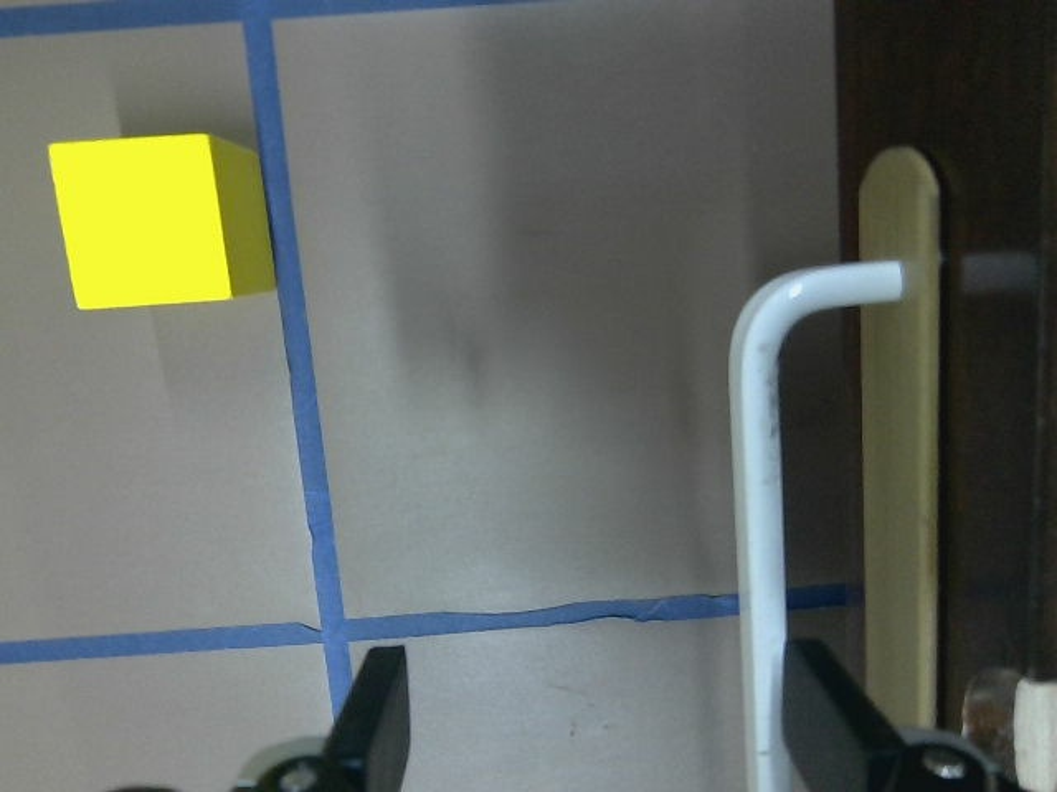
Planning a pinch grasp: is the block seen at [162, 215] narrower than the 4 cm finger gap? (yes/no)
no
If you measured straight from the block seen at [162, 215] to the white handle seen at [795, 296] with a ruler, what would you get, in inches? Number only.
7.6
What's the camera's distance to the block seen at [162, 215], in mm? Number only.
239
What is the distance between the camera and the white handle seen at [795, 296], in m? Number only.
0.145
